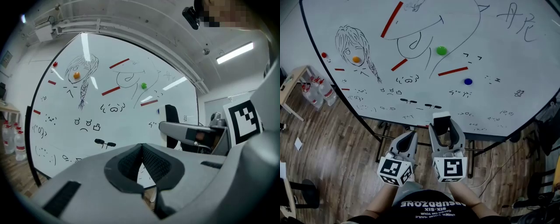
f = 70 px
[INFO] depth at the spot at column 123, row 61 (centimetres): 29
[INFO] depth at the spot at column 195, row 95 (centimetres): 58
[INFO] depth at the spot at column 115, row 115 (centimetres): 25
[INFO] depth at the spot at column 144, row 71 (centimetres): 34
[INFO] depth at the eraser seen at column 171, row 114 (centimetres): 15
